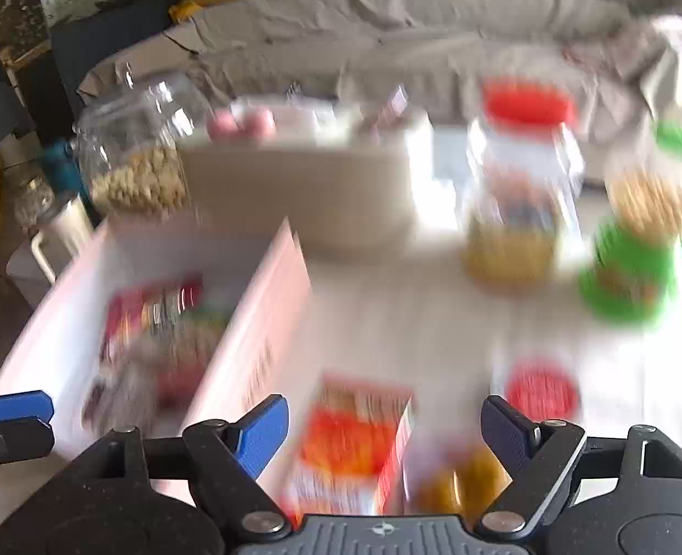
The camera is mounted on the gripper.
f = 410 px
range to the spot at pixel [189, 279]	33.7 cm.
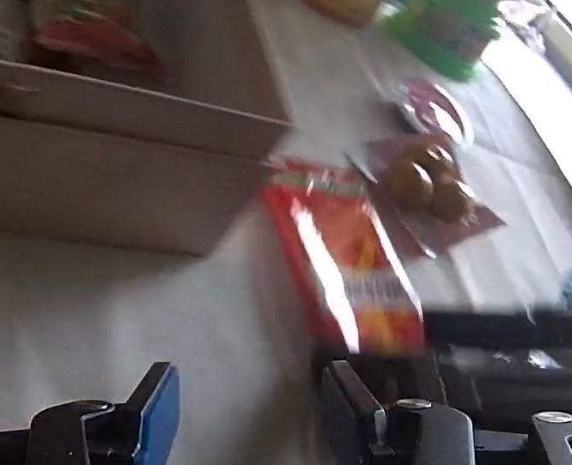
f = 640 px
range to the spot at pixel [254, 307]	23.4 cm.
